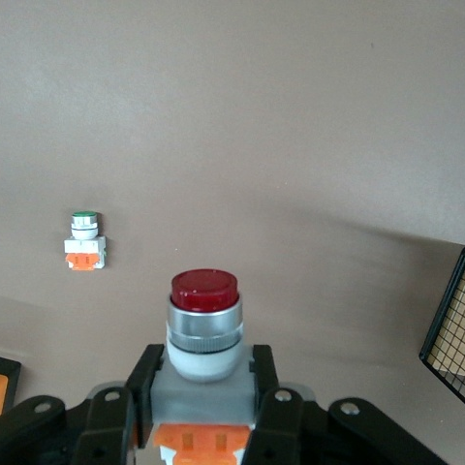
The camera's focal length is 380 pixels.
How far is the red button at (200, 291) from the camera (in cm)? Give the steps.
Actual size ≈ 2.2 cm
Endpoints: (172, 291), (236, 291)
Size in the image = 236 - 172 = 64 px
Distance = focal length · actual size / size in the image = 380 · 2.2 / 64 = 13.1 cm
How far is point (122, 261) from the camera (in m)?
0.443
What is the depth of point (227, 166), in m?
0.424
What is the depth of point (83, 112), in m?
0.406
